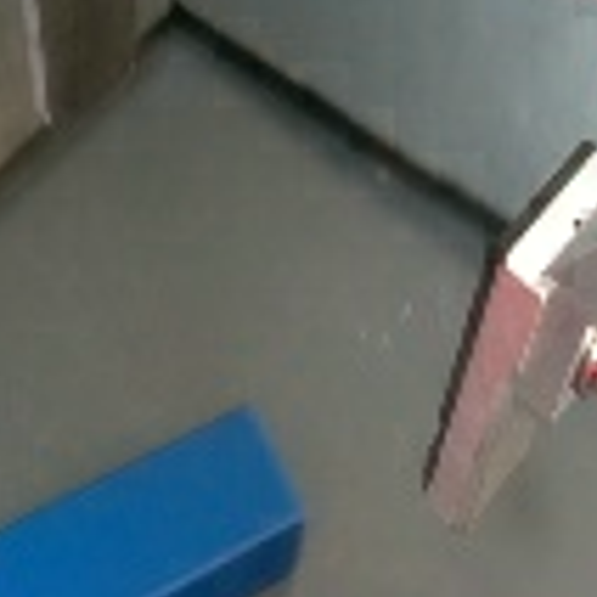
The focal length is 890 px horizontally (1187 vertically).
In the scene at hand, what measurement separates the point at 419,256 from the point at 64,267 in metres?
0.120

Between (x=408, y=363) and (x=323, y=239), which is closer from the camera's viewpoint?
(x=408, y=363)

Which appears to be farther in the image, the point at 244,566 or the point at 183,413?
the point at 183,413

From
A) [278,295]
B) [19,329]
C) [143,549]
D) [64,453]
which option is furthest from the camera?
[278,295]

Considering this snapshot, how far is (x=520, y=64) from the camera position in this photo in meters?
0.315

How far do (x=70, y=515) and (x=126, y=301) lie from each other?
79 mm

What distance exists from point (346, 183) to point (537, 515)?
11.5 centimetres

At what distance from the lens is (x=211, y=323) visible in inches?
11.17

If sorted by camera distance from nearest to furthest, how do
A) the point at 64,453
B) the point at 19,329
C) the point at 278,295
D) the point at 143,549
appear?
the point at 143,549 < the point at 64,453 < the point at 19,329 < the point at 278,295

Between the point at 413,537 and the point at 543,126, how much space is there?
121mm

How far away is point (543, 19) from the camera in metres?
0.314

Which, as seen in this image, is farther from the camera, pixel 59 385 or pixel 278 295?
pixel 278 295

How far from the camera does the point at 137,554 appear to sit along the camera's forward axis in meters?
0.213

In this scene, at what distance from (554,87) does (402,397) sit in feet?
0.320

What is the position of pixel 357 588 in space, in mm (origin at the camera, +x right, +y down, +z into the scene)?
(16, 60, 241)

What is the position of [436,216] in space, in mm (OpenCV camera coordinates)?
(48, -21, 323)

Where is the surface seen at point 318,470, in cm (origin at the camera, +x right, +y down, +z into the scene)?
(0.6, 3.8, 26.0)

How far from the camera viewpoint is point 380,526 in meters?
0.253

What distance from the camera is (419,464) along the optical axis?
0.266 metres

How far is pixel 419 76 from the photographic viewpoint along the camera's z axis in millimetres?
325

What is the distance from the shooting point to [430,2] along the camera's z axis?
0.326 metres

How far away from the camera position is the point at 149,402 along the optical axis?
26.4 centimetres

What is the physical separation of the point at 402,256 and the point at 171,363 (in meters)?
0.087
